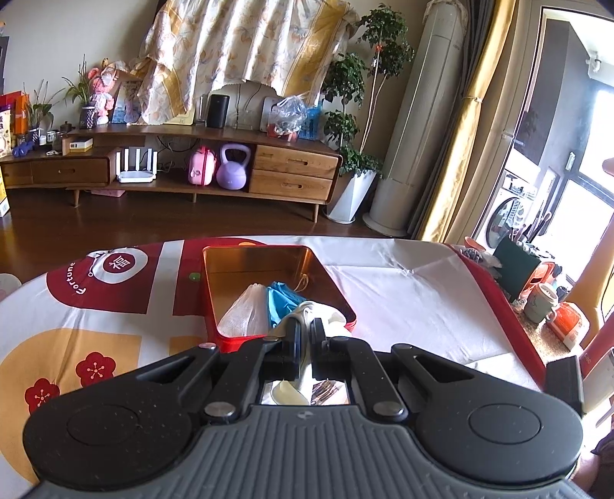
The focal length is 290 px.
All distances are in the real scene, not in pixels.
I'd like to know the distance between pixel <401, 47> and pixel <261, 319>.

1.77 m

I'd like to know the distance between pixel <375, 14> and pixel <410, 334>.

1.70 m

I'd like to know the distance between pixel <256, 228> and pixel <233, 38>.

1.14 m

